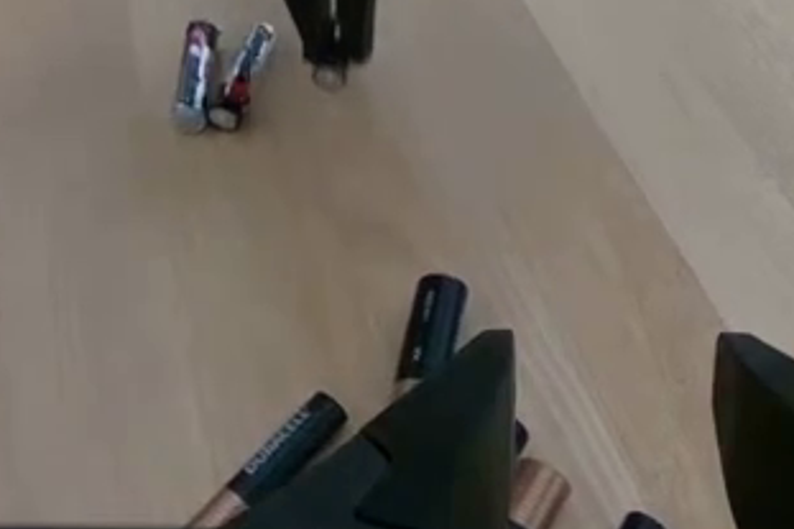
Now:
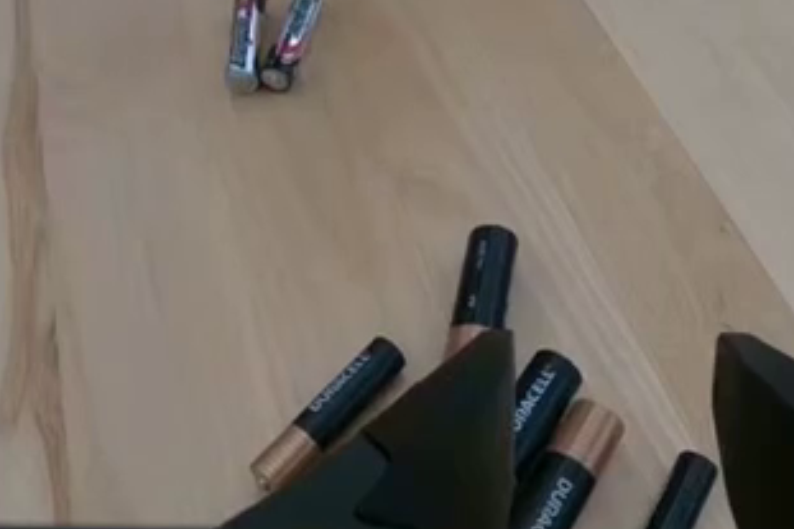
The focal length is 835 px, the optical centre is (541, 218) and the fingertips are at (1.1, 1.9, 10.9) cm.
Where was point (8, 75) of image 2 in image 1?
out of view
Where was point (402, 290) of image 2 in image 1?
[345, 341]
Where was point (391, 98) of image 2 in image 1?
[343, 139]
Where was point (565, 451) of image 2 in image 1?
[511, 513]
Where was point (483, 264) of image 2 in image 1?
[431, 315]
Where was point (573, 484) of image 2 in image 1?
out of view
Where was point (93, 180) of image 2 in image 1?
[28, 222]
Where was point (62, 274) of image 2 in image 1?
out of view
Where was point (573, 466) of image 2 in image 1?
out of view
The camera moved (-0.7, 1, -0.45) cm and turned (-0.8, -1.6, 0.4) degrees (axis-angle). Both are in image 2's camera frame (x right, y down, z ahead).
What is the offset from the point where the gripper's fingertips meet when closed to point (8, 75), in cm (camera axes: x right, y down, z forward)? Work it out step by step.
In image 1: out of view, so can't triangulate
Depth by eye: about 25.1 cm
Right of the camera: about -16.2 cm
Down from the camera: about -4.3 cm
From the fingertips = (right, down, depth) - fingertips = (-16.2, -4.3, 25.1) - (1.1, 1.9, 10.9) = (-17.3, -6.2, 14.2) cm
Between the fingers? no
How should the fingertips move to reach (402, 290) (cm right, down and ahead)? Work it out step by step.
In image 1: (345, 341)
Lens distortion: small
With the camera's turn undone = (345, 341) rotated by (0.8, 1.6, -0.4) degrees = (371, 330)
Parallax in y = 330 - 290 = 40 px
Pixels from centre = 330 - 218 = 112 px
Depth = (focal length * move down - pixels from centre * move ahead) / parallax = (835 * 1 - 112 * (-0.45)) / 40 = (835 - (-50.4)) / 40 = 885.4 / 40 = 22.1 cm
Right of the camera = (x - centre x) * depth / focal length = (402 - 541) * 22.1 / 835 = -3.7 cm
Down from the camera = (y - centre y) * depth / focal length = (290 - 218) * 22.1 / 835 = 1.9 cm
From the fingertips = (right, down, depth) - fingertips = (-3.7, 1.9, 22.1) - (1.1, 1.9, 10.9) = (-4.8, 0.0, 11.2) cm
Between the fingers? no
